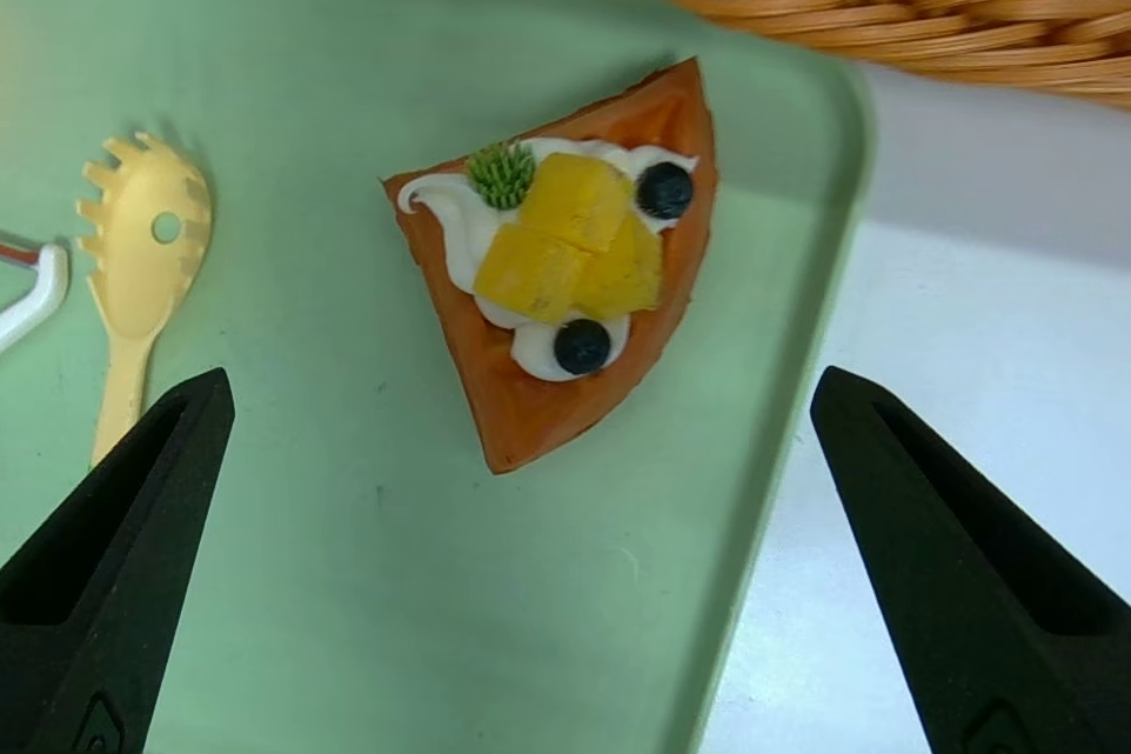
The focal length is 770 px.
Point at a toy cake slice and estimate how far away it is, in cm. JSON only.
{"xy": [560, 248], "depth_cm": 16.8}
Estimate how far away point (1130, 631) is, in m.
0.08
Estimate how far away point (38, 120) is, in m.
0.24
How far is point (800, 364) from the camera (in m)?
0.21
